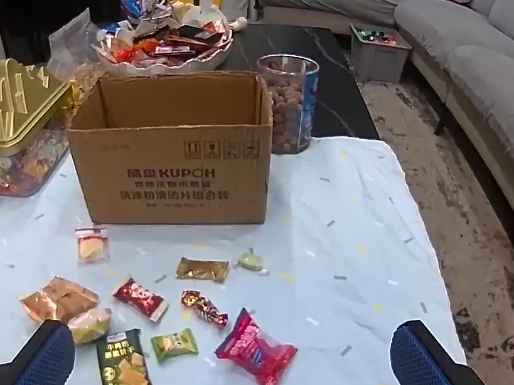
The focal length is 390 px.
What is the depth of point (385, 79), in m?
1.768
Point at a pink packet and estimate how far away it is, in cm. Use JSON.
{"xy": [258, 351], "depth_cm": 34.1}
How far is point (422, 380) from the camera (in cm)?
8.4
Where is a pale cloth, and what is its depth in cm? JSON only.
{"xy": [321, 216], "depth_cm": 52.1}
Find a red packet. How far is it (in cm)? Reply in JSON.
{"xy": [140, 297], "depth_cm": 40.4}
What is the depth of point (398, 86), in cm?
175.4
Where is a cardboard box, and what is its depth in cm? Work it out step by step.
Position in the image: (172, 152)
Endpoints: (69, 147), (270, 147)
Size in pixels = 270 − 69 = 201 px
Actual size ≈ 23.0 cm
Depth = focal length × actual size / size in pixels = 390 × 23.0 / 201 = 44.6 cm
